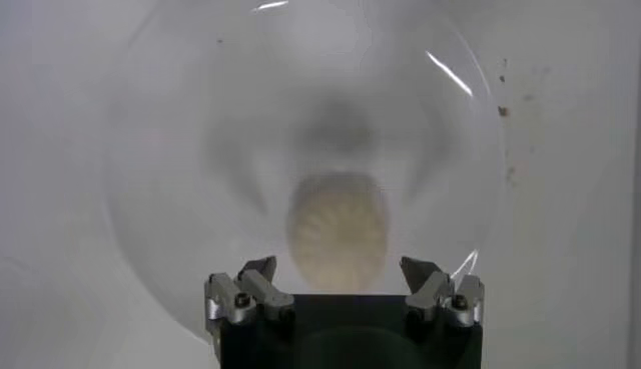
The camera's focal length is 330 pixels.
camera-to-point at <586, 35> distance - 31.4 centimetres
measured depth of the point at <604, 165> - 32.5 centimetres
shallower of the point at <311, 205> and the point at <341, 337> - The point at <341, 337>
